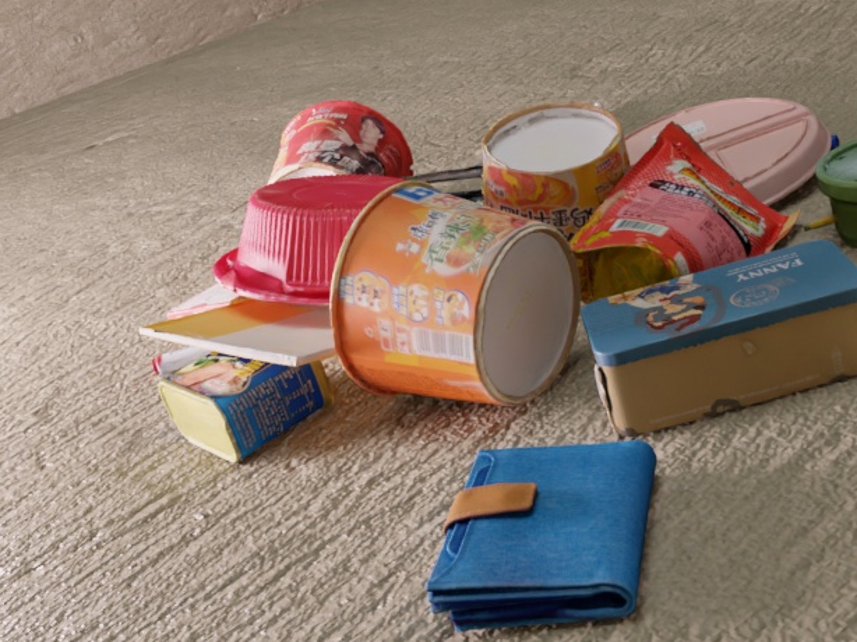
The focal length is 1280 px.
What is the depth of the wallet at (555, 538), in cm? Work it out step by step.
Edge pixels: (442, 539), (645, 539)
True size ≈ 10.6 cm
Apparent size = 645 - 442 = 203 px
Distance = focal length · true size / apparent size = 1280 · 10.6 / 203 = 66.8 cm
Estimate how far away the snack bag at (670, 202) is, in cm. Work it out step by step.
Edge pixels: (708, 154), (585, 303)
True size ≈ 14.1 cm
Apparent size = √((708 - 585)² + (303 - 154)²) = 193 px
Distance = focal length · true size / apparent size = 1280 · 14.1 / 193 = 93.5 cm
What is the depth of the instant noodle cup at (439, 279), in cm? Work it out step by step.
Edge pixels: (330, 296), (580, 296)
True size ≈ 16.7 cm
Apparent size = 580 - 330 = 250 px
Distance = focal length · true size / apparent size = 1280 · 16.7 / 250 = 85.5 cm
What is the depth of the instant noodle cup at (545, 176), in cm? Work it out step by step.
Edge pixels: (481, 166), (629, 166)
True size ≈ 11.6 cm
Apparent size = 629 - 481 = 148 px
Distance = focal length · true size / apparent size = 1280 · 11.6 / 148 = 100.3 cm
